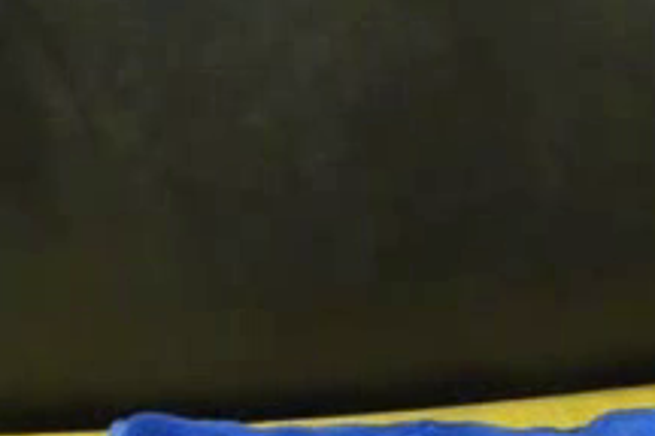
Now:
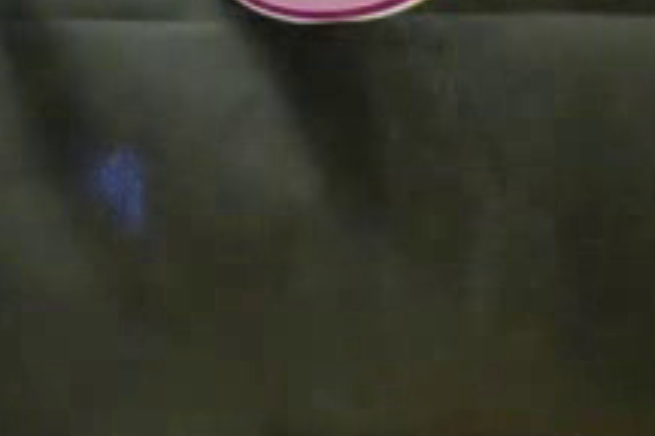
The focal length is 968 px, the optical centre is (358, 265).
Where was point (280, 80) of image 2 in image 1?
out of view
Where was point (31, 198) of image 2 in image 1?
out of view
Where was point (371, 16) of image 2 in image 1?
out of view
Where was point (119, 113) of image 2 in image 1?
out of view
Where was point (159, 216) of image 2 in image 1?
out of view
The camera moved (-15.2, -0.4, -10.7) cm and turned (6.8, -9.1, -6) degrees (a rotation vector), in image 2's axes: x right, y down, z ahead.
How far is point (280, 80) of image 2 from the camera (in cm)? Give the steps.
In image 1: out of view, so can't triangulate
Estimated depth ~ 63.0 cm
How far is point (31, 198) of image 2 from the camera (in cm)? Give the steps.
In image 1: out of view, so can't triangulate
Estimated depth ~ 65.5 cm
